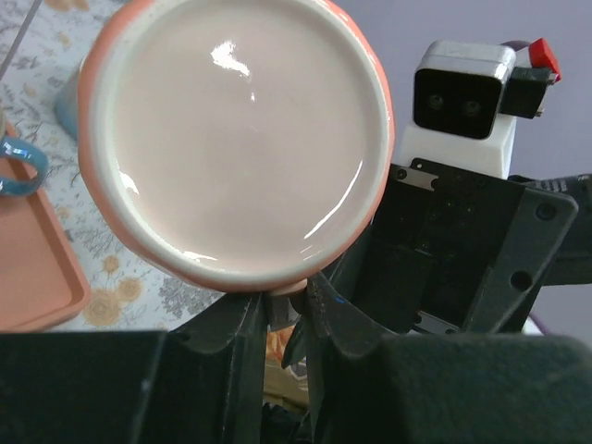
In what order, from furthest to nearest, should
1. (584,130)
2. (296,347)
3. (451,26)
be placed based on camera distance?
(451,26) → (584,130) → (296,347)

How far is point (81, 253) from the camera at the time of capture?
16.69 inches

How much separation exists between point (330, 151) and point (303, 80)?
0.017m

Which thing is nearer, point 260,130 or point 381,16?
point 260,130

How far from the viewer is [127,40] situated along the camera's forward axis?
0.236 ft

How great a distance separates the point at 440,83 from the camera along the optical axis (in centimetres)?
18.0

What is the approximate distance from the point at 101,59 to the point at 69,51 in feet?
1.828

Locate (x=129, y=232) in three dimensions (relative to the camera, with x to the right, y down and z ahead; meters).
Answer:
(-0.036, 0.002, 0.081)

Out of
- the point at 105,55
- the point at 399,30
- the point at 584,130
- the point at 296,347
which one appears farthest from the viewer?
the point at 399,30

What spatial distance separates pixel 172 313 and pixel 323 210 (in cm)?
44.9

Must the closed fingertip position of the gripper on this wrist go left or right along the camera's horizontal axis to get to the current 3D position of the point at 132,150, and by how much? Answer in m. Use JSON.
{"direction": "left", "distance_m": 0.032}

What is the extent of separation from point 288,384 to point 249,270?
18.34 inches

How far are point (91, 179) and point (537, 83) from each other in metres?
0.187

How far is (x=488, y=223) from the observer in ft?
0.595

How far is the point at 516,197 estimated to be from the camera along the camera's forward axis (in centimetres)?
17.3

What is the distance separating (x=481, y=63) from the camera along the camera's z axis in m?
0.168

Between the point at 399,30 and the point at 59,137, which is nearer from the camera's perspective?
the point at 59,137

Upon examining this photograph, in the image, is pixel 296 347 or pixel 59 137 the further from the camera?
pixel 59 137

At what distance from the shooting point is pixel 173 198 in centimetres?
8.1

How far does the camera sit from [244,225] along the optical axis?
0.275 ft

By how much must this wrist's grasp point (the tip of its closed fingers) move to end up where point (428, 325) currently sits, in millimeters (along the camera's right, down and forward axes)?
(78, 37, 48)

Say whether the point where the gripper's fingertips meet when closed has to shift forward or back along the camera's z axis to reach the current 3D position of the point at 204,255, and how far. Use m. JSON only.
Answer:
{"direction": "back", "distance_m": 0.065}

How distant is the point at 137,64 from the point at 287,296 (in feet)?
0.236

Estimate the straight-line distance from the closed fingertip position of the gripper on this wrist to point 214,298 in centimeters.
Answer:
42.3

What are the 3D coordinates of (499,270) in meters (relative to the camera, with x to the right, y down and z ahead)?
(0.094, 0.020, 0.161)

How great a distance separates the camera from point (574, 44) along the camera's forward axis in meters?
0.468

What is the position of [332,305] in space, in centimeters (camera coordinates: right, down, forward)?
(1.1, 2.1, 9.5)
